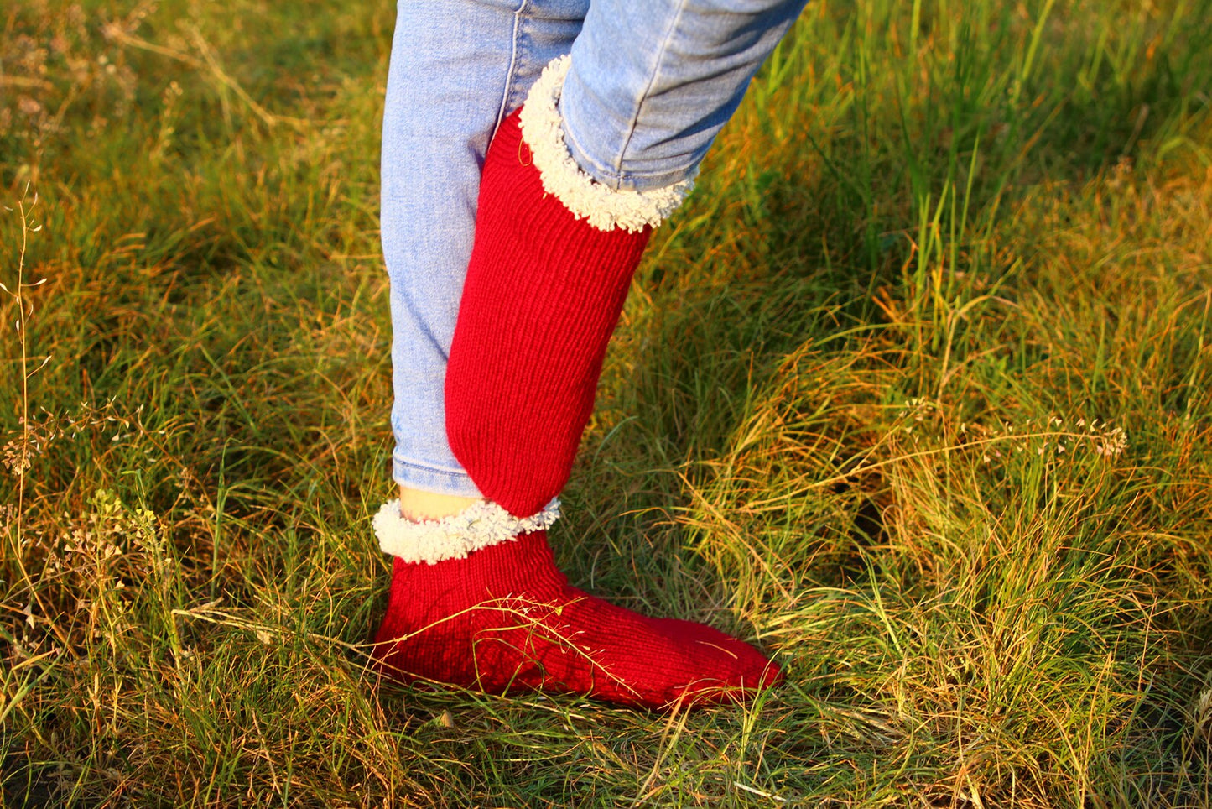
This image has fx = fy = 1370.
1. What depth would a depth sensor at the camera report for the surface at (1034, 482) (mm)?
1013 mm
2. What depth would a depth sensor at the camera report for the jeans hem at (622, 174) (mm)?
787 mm
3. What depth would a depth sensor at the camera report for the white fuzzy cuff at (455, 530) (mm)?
930 mm
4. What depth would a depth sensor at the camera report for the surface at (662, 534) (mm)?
1112 mm
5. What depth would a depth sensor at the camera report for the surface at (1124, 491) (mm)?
1024 mm
